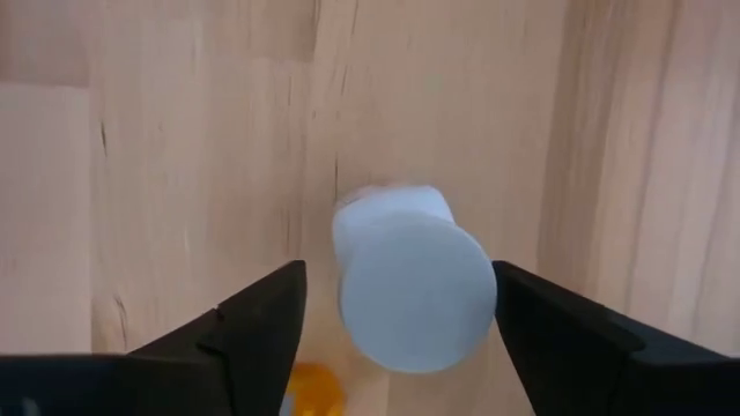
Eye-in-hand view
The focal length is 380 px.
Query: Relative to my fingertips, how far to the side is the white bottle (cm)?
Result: 0.2 centimeters to the right
